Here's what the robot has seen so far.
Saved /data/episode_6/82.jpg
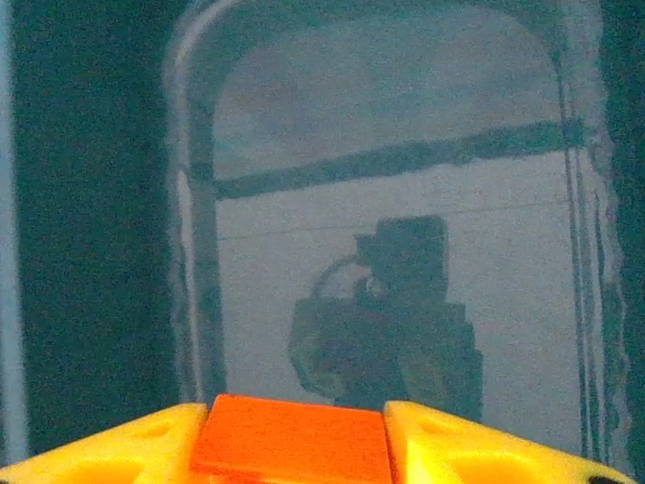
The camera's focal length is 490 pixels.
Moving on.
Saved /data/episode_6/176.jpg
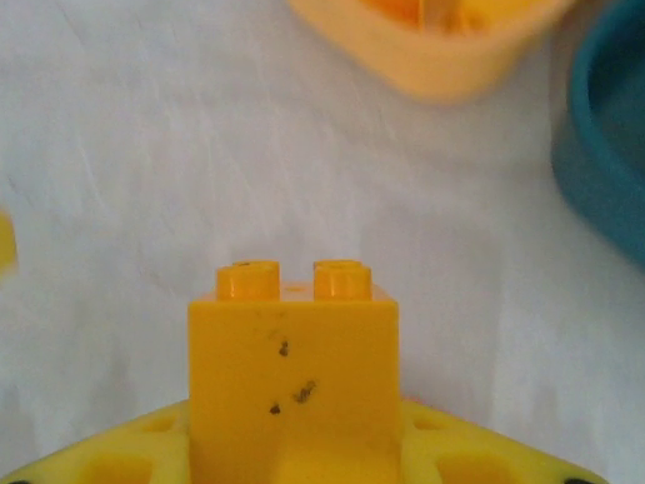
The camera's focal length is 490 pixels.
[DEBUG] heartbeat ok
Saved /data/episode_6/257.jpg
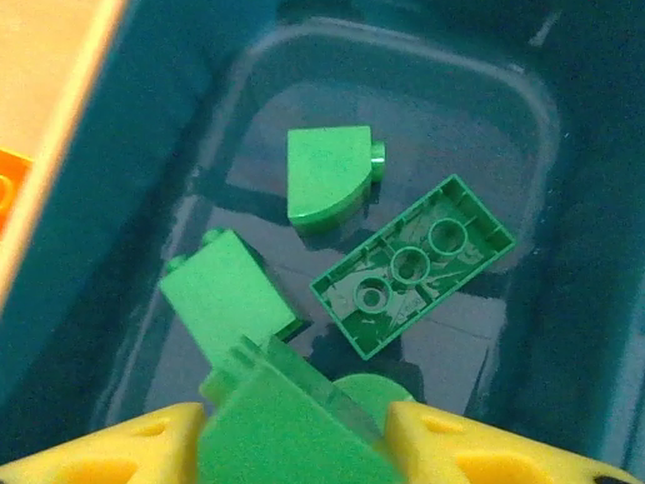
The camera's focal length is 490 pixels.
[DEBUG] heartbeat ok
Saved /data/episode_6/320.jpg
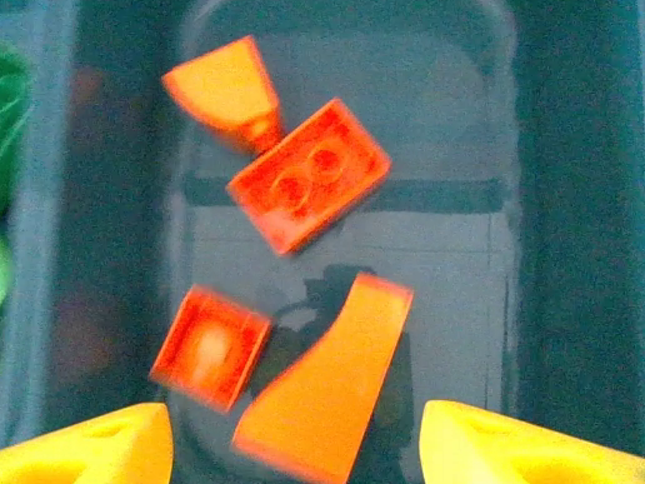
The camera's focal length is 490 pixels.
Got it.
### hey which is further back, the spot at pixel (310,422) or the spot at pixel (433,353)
The spot at pixel (433,353)

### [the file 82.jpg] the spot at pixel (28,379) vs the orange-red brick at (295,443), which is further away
The spot at pixel (28,379)

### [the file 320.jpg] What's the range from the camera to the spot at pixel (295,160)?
About 18 cm

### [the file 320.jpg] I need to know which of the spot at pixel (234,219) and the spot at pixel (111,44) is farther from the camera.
The spot at pixel (234,219)

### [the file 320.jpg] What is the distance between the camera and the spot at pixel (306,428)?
About 16 cm

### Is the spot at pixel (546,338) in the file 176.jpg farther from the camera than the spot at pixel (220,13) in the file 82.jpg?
Yes

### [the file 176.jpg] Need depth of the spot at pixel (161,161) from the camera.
About 27 cm

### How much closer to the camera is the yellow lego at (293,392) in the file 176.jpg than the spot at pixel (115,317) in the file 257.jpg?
11 cm

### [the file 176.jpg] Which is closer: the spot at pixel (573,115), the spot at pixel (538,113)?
The spot at pixel (573,115)

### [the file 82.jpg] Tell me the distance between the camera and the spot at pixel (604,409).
About 15 cm

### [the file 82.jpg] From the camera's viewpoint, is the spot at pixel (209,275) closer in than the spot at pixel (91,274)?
No

